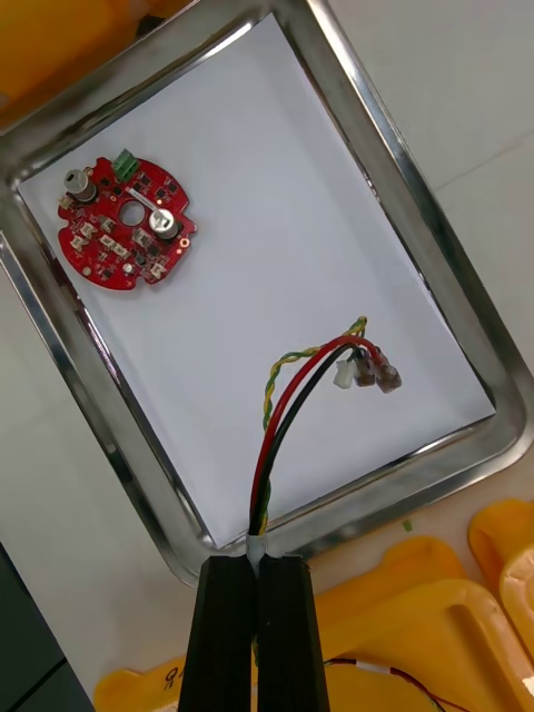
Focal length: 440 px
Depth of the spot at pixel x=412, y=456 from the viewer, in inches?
11.6 in.
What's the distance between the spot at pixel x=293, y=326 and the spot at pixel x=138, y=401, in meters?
0.123 m.
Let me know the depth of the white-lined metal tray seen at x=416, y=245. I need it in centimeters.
27.8 cm.
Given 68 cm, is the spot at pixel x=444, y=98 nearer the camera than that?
Yep.
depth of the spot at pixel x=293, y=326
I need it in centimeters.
29.7 cm.
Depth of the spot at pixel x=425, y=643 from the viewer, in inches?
12.0 in.
